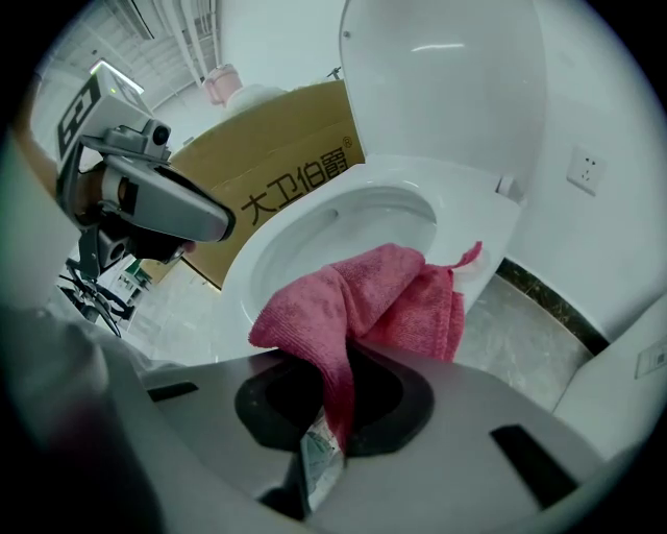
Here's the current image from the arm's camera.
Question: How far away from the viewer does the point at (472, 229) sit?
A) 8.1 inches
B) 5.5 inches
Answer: B

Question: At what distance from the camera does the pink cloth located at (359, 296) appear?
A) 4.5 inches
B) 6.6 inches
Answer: A

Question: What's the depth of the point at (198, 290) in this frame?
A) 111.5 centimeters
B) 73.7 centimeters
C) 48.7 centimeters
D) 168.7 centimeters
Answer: A

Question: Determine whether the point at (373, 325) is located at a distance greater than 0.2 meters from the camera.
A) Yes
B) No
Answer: B

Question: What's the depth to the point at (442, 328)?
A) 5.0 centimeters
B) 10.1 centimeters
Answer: B

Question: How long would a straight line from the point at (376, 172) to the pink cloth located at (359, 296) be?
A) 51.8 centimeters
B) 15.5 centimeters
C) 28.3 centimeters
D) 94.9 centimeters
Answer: C

